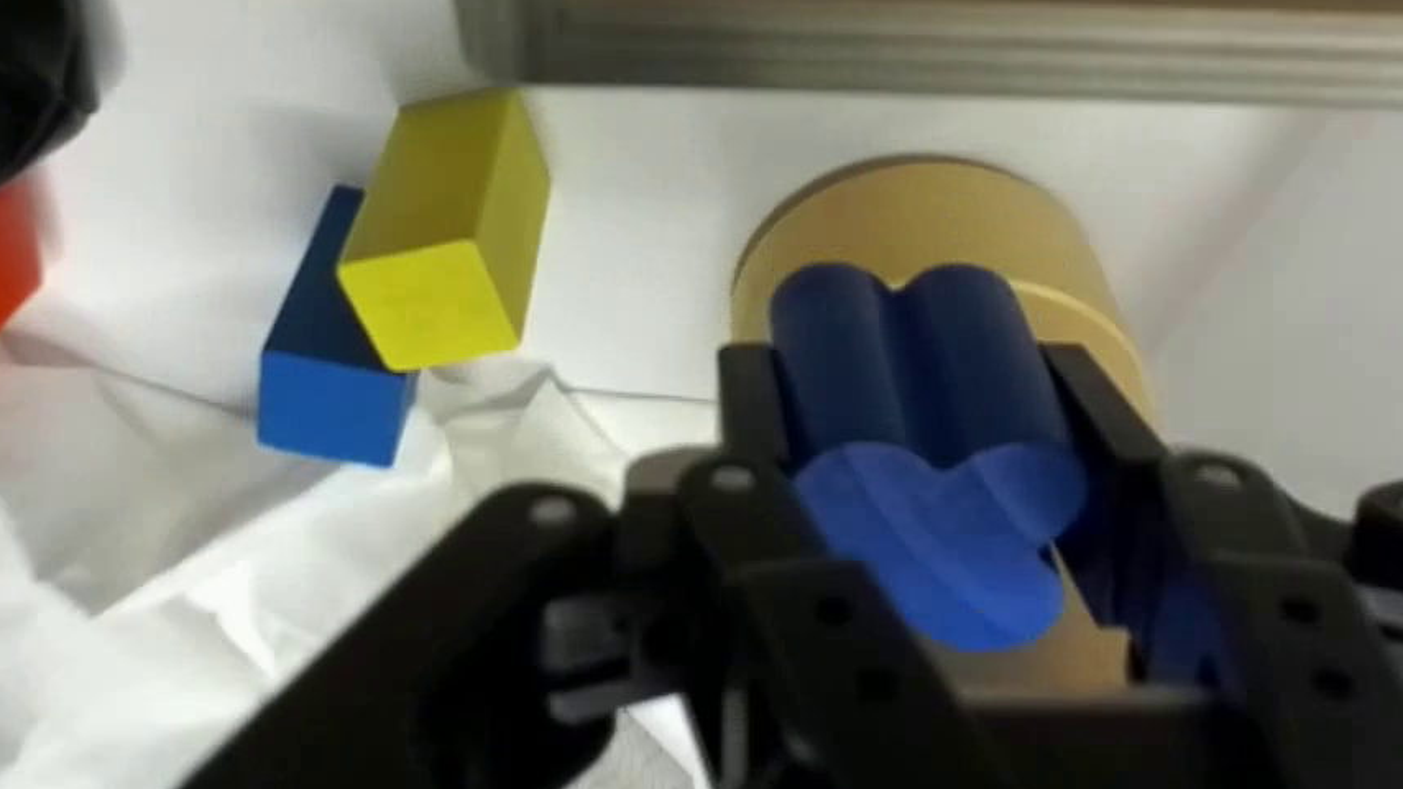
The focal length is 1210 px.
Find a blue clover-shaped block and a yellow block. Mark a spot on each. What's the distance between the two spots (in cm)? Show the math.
Blue clover-shaped block: pixel (942, 470), depth ≈ 13.7 cm
Yellow block: pixel (439, 262), depth ≈ 22.1 cm
Offset in the image plane ≈ 7.8 cm
Depth offset = 22.1 − 13.7 = 8.4 cm
Total distance = √(offset in the image plane² + depth offset²) = √(7.8² + 8.4²) = 11.5 cm
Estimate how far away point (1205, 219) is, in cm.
28.8
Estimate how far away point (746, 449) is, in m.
0.14
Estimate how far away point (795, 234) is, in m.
0.28
